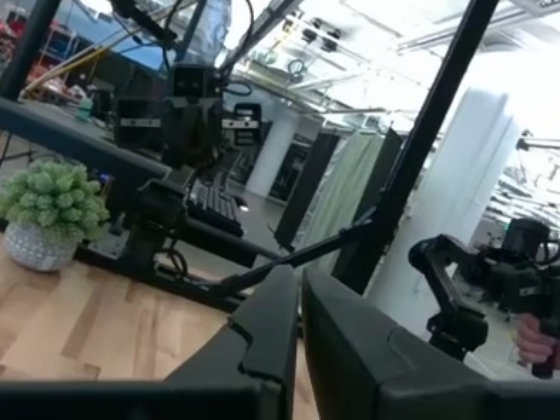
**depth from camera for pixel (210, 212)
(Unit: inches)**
40.9

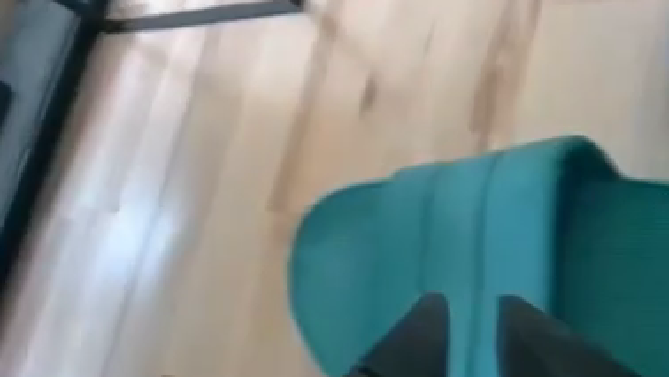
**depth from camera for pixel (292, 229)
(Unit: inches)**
12.1

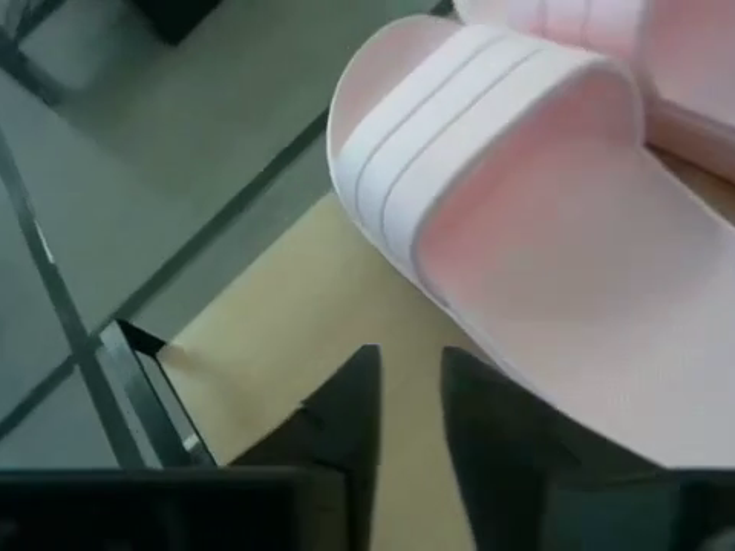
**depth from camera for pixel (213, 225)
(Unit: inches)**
56.8

